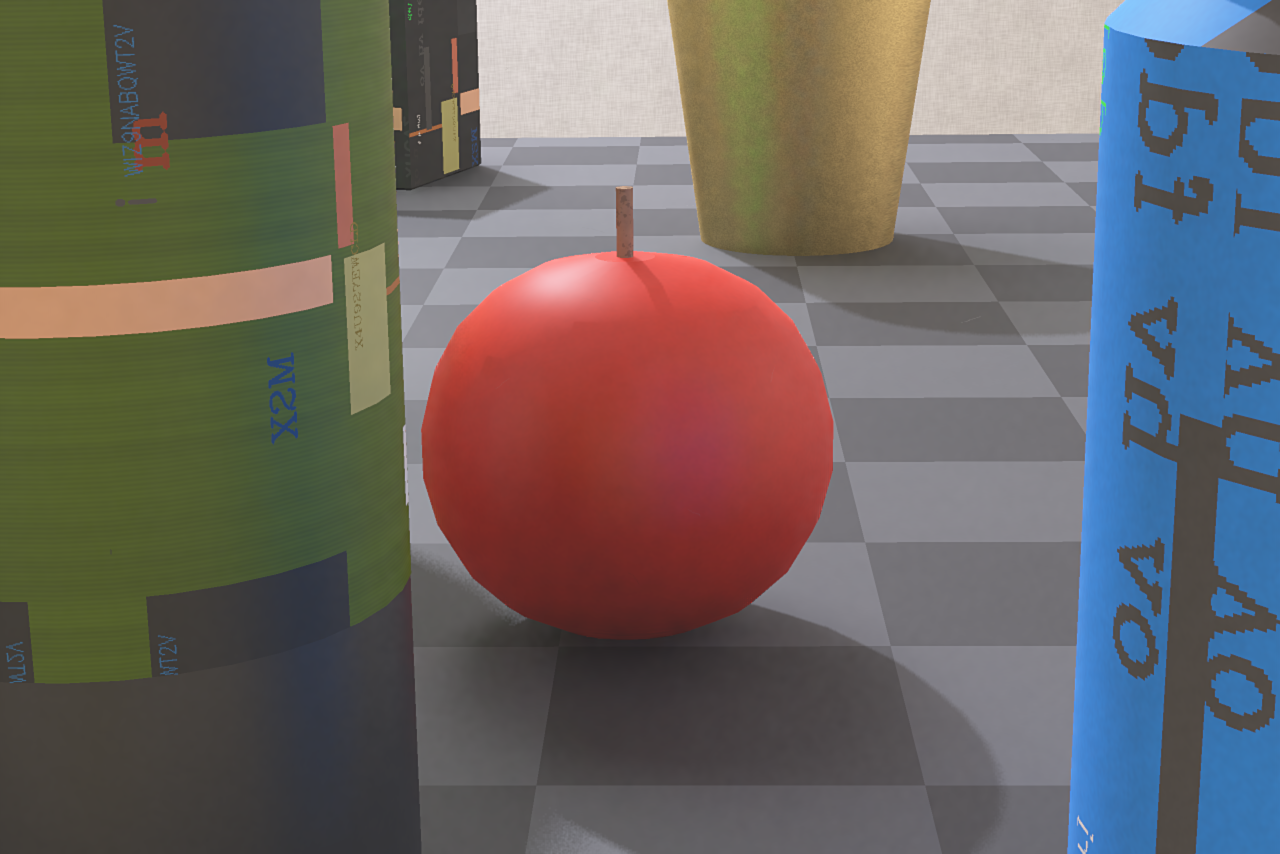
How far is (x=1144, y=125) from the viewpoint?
6.99 inches

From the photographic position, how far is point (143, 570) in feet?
0.667

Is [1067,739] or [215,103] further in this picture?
[1067,739]

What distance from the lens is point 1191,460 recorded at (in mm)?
176

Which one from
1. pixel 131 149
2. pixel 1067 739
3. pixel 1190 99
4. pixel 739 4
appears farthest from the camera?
pixel 739 4

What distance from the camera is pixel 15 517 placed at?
20.1 cm

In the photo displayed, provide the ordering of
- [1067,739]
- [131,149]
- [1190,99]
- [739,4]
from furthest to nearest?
1. [739,4]
2. [1067,739]
3. [131,149]
4. [1190,99]

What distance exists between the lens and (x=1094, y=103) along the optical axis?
10.969ft

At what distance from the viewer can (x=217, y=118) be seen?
196mm

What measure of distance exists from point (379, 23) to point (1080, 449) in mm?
242

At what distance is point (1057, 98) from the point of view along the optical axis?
3322 mm

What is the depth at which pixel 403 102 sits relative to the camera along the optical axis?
0.737m

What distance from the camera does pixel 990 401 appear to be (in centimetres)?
46.1

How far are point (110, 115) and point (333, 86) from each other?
0.074 ft

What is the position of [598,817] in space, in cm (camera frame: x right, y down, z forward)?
(-0.5, 4.8, 26.8)

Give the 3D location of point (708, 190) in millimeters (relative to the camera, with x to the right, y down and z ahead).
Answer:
(20, -68, 631)

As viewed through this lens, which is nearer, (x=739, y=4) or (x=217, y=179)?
(x=217, y=179)

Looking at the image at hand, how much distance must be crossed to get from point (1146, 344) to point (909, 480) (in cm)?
22.6

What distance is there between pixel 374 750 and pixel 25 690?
0.123ft

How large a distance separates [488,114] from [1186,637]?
9.605ft

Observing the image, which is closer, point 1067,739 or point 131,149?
point 131,149

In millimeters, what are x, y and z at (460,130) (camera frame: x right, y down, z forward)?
(-64, -106, 780)
